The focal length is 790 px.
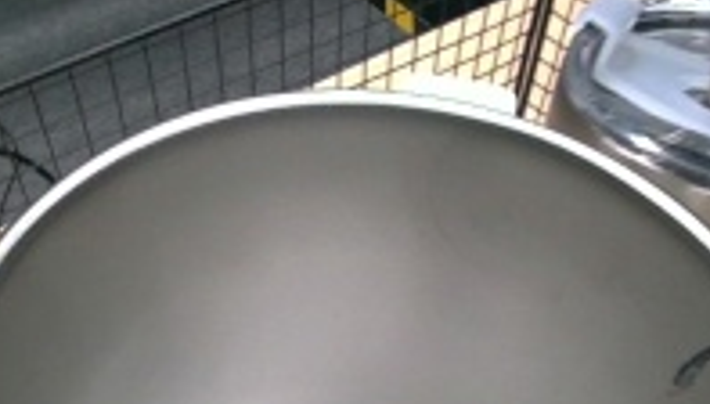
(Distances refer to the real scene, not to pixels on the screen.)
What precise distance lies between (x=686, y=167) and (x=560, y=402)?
0.102 metres

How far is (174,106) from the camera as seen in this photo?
4.652ft

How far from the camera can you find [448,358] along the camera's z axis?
11.1 centimetres

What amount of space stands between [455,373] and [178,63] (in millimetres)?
1468

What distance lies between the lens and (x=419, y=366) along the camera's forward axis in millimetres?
113

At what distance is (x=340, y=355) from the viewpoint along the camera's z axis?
4.51 inches

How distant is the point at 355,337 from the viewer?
0.114 m

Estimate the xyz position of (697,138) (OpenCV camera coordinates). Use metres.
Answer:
(0.080, -0.015, 0.194)

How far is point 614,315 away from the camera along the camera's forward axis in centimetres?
9.7

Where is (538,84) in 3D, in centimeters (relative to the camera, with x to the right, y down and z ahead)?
(10.7, -6.9, 48.2)

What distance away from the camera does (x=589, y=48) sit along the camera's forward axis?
20.9 centimetres

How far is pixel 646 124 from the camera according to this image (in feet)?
0.645

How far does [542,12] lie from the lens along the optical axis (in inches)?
13.93

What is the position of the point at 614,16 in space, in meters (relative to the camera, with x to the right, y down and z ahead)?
(0.066, -0.047, 0.211)
